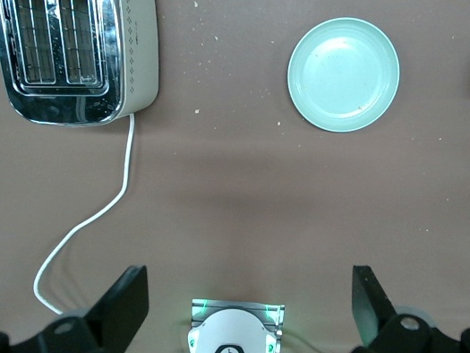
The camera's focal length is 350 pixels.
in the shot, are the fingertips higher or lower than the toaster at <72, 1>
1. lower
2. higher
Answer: 1
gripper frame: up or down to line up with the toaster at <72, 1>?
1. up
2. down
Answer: 1
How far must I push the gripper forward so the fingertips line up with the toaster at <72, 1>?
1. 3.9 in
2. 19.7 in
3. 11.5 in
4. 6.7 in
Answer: 3
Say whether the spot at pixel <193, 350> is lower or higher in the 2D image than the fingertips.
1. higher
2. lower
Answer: 2
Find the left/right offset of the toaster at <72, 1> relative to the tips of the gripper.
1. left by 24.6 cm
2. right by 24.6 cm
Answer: 1
